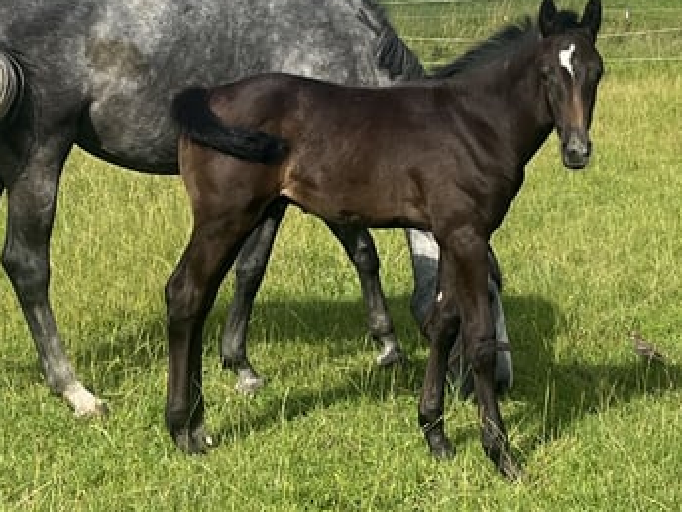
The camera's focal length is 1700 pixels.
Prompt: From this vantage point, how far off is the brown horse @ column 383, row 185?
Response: I'd say 4.81 m.

